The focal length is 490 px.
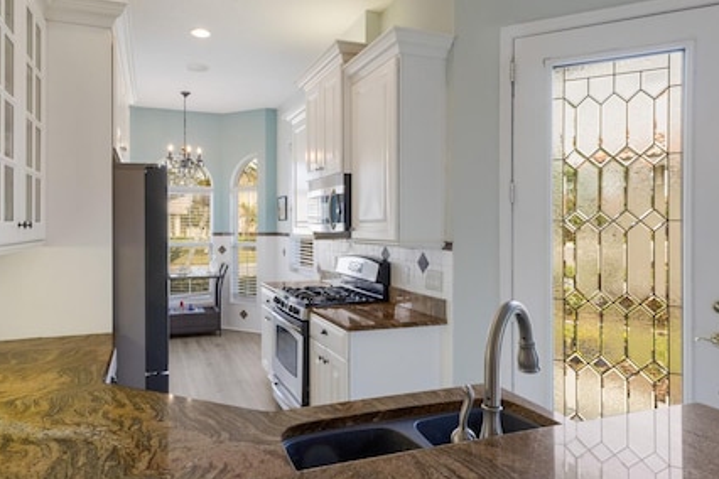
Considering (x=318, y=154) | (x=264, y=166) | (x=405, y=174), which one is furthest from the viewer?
(x=264, y=166)

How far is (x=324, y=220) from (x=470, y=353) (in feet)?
4.32

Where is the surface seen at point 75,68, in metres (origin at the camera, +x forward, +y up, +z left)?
(2.08, 0.78, 1.30)

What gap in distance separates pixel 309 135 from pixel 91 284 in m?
2.10

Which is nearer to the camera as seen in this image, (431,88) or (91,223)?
(91,223)

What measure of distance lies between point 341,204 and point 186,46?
6.61ft

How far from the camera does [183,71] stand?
14.6ft

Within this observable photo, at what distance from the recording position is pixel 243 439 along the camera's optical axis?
1.16m

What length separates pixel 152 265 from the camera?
2.30 meters

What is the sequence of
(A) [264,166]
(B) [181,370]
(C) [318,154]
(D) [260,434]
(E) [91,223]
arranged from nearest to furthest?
(D) [260,434], (E) [91,223], (C) [318,154], (B) [181,370], (A) [264,166]

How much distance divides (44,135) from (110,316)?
862 mm

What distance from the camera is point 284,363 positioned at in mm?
3490

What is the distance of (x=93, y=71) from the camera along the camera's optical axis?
6.92 ft

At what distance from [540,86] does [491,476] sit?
2.07 metres

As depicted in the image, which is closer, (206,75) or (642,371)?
(642,371)

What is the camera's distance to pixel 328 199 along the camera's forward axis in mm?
3325

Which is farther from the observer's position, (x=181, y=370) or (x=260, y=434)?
(x=181, y=370)

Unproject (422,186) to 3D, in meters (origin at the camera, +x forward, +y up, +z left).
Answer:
(2.69, 0.29, -0.33)

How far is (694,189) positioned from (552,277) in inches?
25.8

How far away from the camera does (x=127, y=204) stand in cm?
224

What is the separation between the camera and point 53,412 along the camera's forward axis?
4.25 ft

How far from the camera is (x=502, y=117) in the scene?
2502 millimetres

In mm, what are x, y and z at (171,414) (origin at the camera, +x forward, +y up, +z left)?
(1309, -478, 520)
